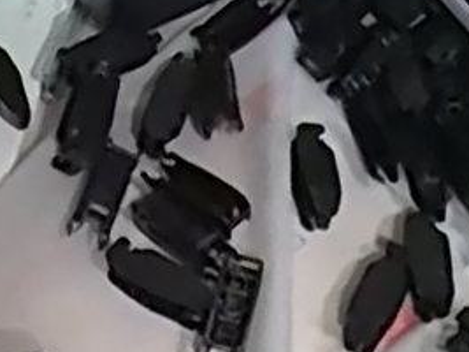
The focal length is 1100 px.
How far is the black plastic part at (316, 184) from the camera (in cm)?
48.5
